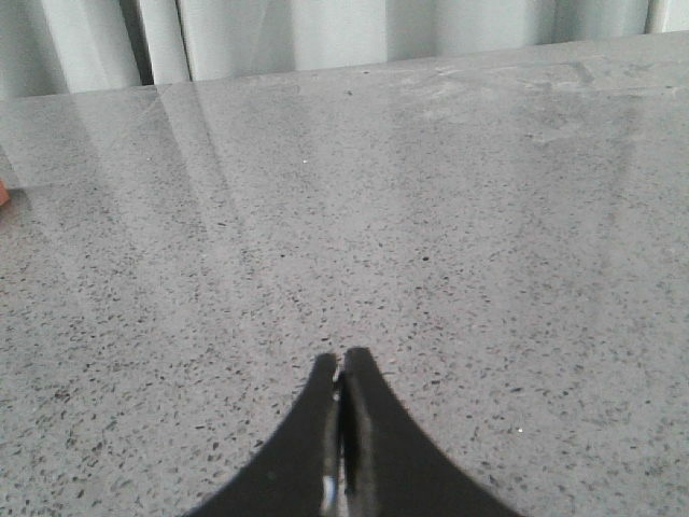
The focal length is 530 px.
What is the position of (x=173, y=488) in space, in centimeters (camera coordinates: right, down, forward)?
(-5.3, 7.6, 16.9)

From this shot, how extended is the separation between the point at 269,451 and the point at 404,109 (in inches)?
16.61

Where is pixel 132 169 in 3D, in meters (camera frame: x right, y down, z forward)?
(-0.158, -0.058, 0.404)

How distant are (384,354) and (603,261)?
0.385ft

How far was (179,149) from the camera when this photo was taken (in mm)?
434

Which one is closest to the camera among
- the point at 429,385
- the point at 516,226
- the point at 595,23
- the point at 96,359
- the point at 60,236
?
the point at 429,385

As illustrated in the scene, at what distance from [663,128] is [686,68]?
0.537 feet

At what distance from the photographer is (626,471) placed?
15.9 cm

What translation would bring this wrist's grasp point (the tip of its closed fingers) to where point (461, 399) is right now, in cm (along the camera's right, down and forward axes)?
(4.0, 2.2, 7.1)

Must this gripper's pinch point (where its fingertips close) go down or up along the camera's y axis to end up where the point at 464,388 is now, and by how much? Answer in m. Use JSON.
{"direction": "down", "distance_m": 0.019}

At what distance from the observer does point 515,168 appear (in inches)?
13.47

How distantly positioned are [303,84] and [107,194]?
0.268m

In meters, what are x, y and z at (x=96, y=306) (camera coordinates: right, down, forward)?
(-0.118, 0.029, 0.257)

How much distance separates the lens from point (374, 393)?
0.092 meters

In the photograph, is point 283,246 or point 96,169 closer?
point 283,246

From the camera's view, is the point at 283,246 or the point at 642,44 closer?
the point at 283,246

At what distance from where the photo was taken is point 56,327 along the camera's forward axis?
245mm

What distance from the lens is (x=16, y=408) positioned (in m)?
0.204

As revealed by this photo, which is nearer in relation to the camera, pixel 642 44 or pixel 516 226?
pixel 516 226

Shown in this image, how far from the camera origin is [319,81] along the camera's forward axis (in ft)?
1.876

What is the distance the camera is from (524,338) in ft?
0.690

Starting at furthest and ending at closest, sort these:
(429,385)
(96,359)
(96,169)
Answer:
(96,169), (96,359), (429,385)

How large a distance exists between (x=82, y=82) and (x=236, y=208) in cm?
41.8

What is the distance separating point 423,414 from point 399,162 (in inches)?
8.67

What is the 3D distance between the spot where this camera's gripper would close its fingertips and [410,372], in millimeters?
89

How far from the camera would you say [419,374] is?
199mm

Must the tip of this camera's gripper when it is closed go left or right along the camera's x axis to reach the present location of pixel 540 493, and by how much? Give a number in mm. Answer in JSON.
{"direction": "right", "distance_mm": 55}
